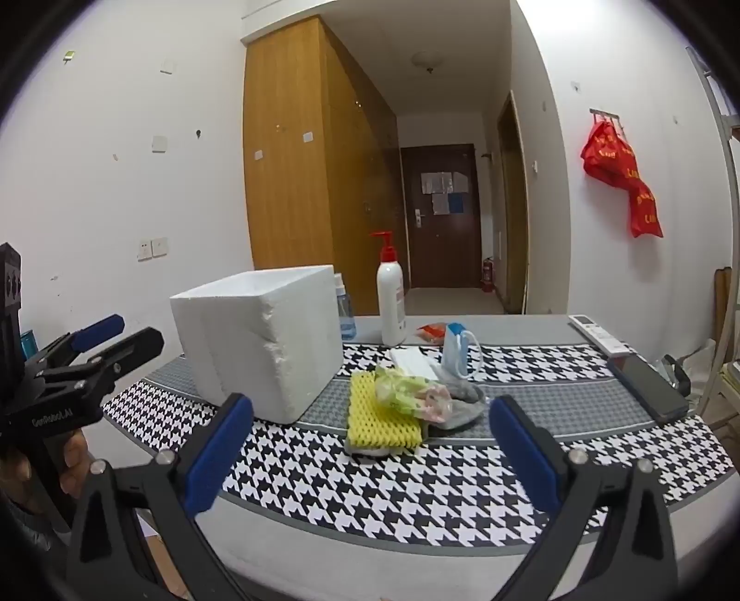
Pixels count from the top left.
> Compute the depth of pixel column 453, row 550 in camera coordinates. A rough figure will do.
Maybe 15 cm.
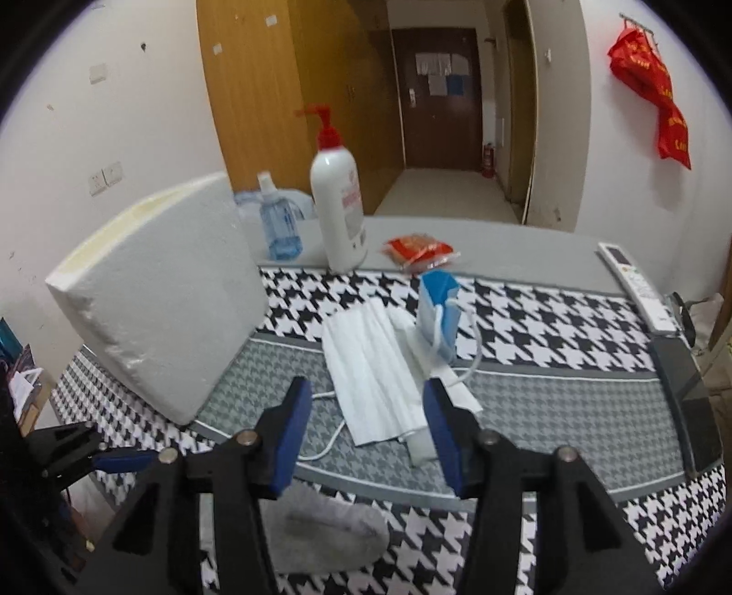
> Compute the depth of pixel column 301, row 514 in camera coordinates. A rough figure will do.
Maybe 14 cm.
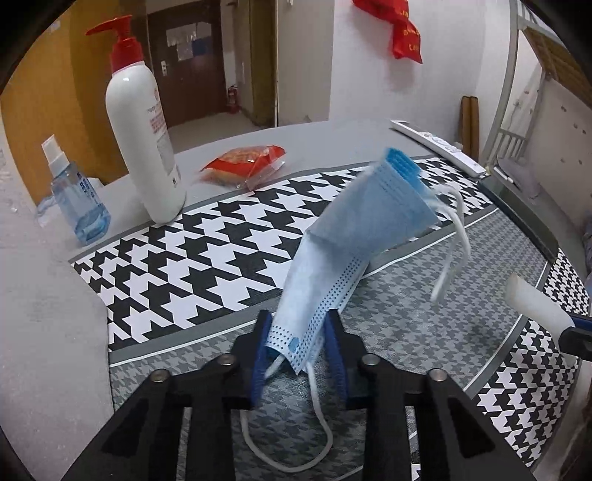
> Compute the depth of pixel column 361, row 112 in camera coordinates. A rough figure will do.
Maybe 110 cm.
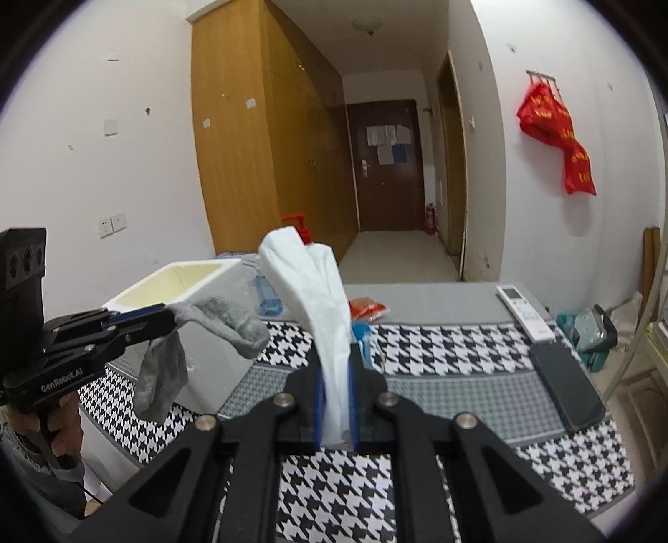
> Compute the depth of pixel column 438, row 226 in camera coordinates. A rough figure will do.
Maybe 334 cm.
